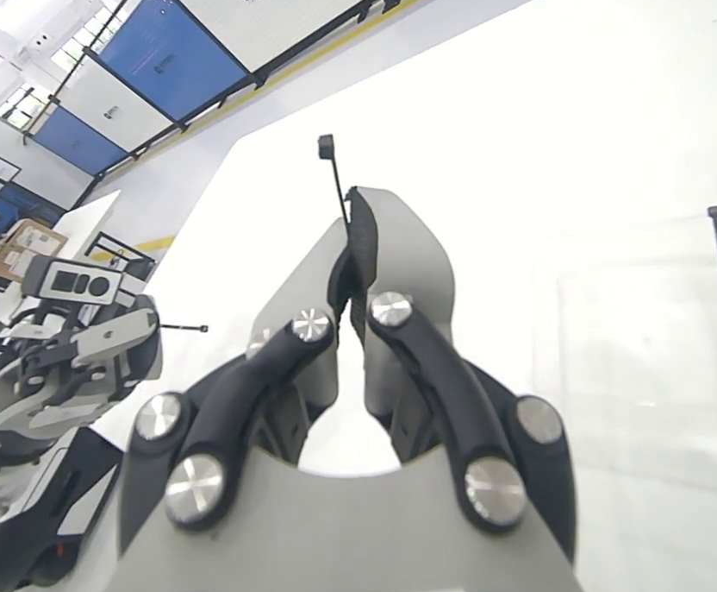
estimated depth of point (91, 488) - 60.3 inches
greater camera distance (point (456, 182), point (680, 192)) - point (456, 182)
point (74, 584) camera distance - 62.7 inches
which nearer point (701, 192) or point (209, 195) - point (701, 192)
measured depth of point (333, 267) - 4.0 inches
